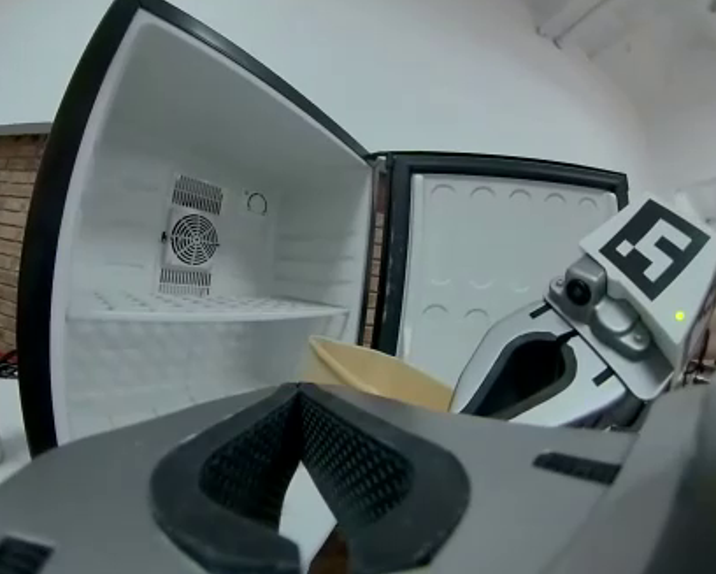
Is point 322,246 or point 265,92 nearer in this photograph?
point 265,92

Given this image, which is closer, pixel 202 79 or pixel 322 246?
pixel 202 79

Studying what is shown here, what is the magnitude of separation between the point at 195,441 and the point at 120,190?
361 millimetres

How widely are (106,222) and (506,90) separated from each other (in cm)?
119.6

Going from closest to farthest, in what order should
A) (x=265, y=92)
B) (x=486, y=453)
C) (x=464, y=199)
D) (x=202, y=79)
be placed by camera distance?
(x=486, y=453) → (x=202, y=79) → (x=265, y=92) → (x=464, y=199)

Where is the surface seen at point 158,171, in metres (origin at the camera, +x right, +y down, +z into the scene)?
(-0.281, -0.163, 0.284)

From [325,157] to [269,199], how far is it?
176 millimetres

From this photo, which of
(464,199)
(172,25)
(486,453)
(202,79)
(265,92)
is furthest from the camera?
(464,199)

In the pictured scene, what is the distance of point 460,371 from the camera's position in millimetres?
395

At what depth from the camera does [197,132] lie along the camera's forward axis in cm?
25.9

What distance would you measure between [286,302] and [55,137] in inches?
14.27

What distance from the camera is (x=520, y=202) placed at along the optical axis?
37.5cm

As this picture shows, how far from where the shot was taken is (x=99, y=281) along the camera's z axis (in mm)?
240

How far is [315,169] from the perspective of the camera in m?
0.401

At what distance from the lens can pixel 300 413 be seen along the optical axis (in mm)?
107

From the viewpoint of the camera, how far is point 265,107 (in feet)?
0.759

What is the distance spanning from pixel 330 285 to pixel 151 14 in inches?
16.11

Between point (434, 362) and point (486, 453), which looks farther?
point (434, 362)

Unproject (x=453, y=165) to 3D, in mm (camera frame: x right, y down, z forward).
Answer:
(151, -177, 377)

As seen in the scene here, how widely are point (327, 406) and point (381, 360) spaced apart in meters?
0.206

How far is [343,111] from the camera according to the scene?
2.321ft

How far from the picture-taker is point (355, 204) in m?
0.416

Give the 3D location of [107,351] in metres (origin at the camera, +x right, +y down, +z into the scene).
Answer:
(-0.335, 0.107, 0.264)
